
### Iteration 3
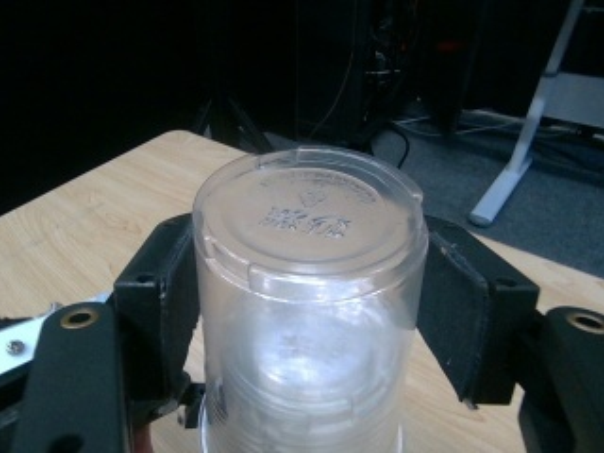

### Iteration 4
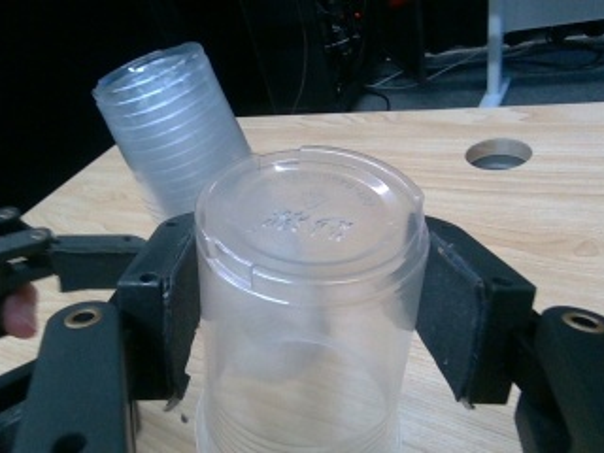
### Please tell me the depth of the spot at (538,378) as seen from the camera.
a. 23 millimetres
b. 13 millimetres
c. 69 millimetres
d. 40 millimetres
c

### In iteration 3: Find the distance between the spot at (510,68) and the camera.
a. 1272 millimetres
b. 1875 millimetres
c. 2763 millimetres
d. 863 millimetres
b

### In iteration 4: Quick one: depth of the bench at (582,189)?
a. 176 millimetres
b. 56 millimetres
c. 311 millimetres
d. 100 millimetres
c

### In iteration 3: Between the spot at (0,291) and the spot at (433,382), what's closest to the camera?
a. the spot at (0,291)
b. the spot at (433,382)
b

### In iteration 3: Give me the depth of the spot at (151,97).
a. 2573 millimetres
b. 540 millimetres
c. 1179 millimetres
c

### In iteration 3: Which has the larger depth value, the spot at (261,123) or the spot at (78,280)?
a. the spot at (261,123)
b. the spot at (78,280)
a

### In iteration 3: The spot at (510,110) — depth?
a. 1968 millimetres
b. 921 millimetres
a

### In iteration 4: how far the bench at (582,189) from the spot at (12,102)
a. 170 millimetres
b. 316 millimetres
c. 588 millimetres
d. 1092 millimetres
d

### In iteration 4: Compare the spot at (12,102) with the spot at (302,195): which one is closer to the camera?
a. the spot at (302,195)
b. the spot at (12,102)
a

